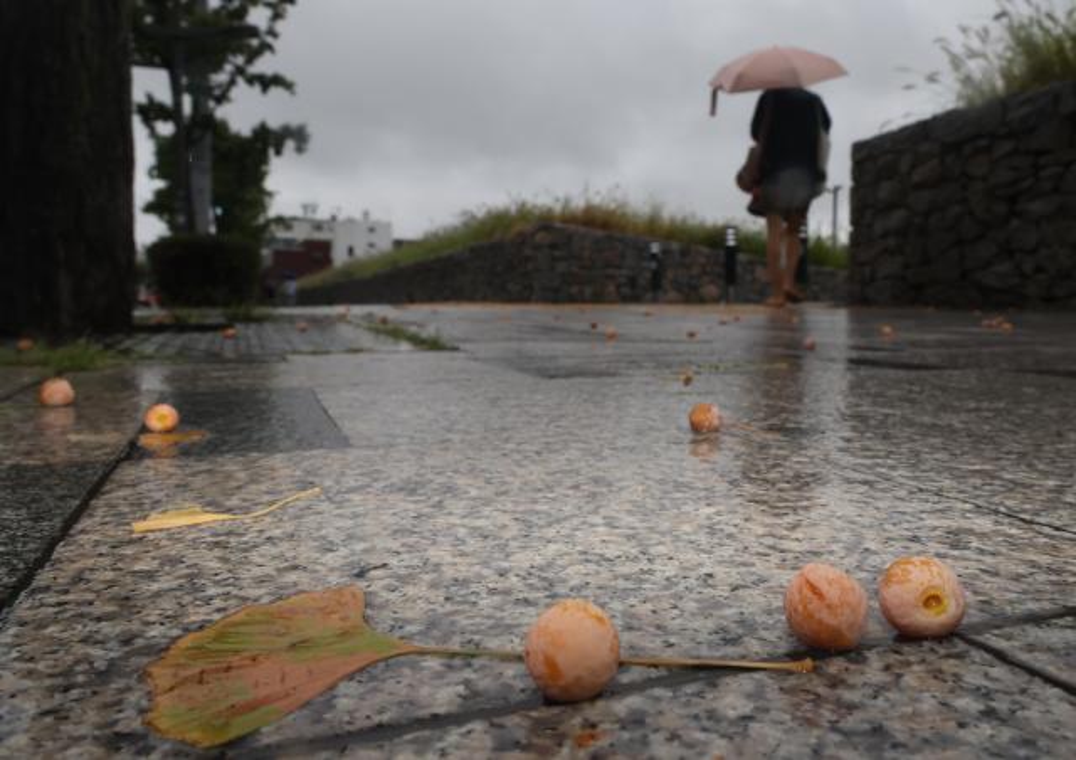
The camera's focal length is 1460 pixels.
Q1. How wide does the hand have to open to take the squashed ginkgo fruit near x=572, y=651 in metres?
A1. About 0.021 m

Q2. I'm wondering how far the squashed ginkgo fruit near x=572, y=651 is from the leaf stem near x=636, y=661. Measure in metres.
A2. About 0.016 m

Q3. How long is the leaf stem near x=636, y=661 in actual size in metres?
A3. About 0.091 m

